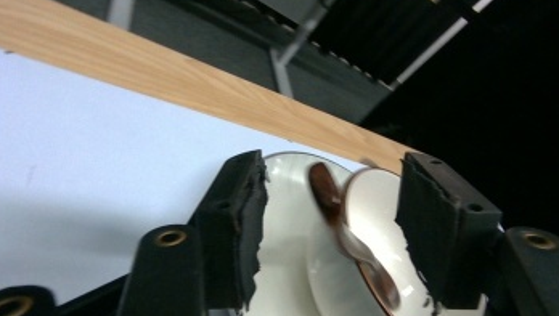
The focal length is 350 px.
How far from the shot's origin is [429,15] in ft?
7.38

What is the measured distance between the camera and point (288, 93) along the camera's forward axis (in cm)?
164.7

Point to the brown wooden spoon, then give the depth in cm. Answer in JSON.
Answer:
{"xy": [349, 238], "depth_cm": 15.5}

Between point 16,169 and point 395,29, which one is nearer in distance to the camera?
point 16,169

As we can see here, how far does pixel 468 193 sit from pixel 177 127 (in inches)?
7.99

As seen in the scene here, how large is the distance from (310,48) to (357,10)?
0.37 meters

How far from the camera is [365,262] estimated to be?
0.15 metres

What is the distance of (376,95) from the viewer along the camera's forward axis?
2.48m

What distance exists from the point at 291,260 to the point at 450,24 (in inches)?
102.37

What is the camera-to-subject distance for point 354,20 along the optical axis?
86.76 inches

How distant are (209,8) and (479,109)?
1369 mm

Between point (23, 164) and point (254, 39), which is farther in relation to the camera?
point (254, 39)

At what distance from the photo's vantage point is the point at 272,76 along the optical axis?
5.745 feet

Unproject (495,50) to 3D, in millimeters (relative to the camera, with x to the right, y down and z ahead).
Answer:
(781, -390, 1219)

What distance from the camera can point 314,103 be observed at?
1.80m

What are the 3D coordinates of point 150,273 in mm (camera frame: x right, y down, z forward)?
(-22, 20, 61)

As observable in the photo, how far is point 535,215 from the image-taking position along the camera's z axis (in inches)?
39.80

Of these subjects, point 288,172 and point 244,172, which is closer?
point 244,172
